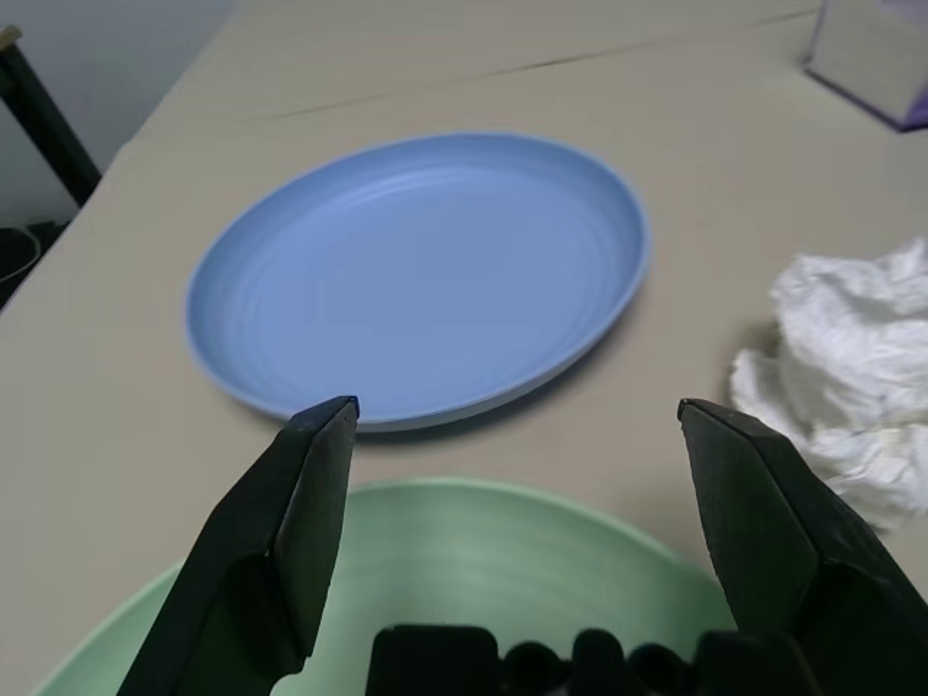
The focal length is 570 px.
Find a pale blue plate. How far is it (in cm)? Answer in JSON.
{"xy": [427, 276], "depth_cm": 25.4}
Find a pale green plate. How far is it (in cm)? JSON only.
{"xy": [524, 564], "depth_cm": 15.8}
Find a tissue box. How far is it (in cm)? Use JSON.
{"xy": [872, 42], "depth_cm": 29.0}
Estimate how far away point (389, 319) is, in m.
0.24
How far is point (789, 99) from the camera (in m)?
0.33
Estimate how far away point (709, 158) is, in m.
0.29
